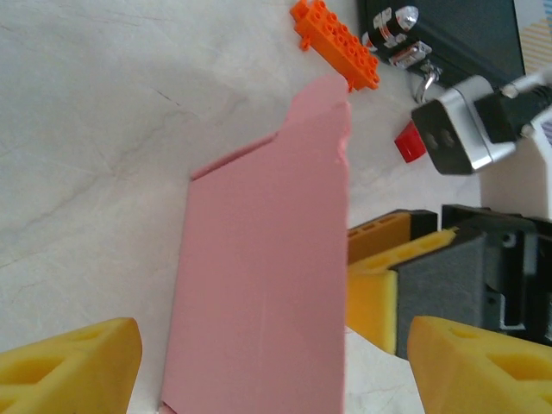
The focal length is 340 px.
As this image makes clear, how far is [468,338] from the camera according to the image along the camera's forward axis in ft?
0.246

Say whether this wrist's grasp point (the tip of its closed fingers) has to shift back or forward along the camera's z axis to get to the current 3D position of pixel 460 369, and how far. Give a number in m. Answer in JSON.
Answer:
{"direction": "back", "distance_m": 0.023}

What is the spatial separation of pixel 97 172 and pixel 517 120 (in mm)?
221

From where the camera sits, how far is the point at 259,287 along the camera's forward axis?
141mm

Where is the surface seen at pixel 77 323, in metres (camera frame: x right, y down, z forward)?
(-0.109, 0.064, 0.188)

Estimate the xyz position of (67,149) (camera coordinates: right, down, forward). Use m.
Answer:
(-0.120, -0.035, 0.199)

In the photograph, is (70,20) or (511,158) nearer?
(511,158)

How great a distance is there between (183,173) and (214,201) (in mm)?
55

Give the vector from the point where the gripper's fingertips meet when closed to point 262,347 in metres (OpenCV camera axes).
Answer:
(-0.004, 0.019, 0.039)

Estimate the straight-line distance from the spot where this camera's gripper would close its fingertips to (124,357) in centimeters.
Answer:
3.9

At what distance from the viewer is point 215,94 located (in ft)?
0.861

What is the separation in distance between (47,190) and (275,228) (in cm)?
14.0

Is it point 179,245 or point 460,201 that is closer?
point 179,245

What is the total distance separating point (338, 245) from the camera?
0.109 meters

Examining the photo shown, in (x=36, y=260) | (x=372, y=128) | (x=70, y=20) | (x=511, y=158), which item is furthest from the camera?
(x=372, y=128)

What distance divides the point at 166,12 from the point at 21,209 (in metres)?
0.171

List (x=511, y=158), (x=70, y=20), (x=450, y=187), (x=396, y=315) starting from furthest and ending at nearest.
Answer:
(x=450, y=187)
(x=70, y=20)
(x=511, y=158)
(x=396, y=315)

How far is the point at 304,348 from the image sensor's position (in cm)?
11.3

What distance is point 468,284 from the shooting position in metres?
0.128

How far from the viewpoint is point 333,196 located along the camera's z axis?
0.377 ft

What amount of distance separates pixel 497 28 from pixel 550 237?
17.76 inches

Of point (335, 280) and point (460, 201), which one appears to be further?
point (460, 201)

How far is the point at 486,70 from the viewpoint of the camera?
41.8cm

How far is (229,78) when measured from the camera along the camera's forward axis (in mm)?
273

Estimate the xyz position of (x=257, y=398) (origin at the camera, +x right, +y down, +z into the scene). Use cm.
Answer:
(-0.5, 7.3, 12.8)

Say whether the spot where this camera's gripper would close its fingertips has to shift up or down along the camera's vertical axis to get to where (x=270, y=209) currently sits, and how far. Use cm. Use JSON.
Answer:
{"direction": "up", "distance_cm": 3.5}

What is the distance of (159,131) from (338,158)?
158 millimetres
